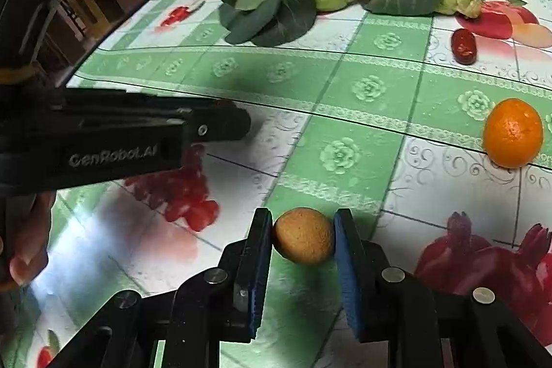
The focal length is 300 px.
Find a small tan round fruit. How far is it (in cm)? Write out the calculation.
Location: (304, 235)
Edge pixels: (303, 207), (303, 264)
Size in the image = 264 − 207 = 57 px
Physical size ≈ 2.2 cm
Distance from the camera = focal length × physical size / size in the image = 300 × 2.2 / 57 = 11.6 cm
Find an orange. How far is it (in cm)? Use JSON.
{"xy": [514, 133], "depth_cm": 11.0}
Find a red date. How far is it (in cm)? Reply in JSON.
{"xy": [464, 45], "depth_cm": 16.7}
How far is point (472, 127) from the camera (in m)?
0.147
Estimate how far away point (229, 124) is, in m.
0.164
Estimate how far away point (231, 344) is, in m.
0.117
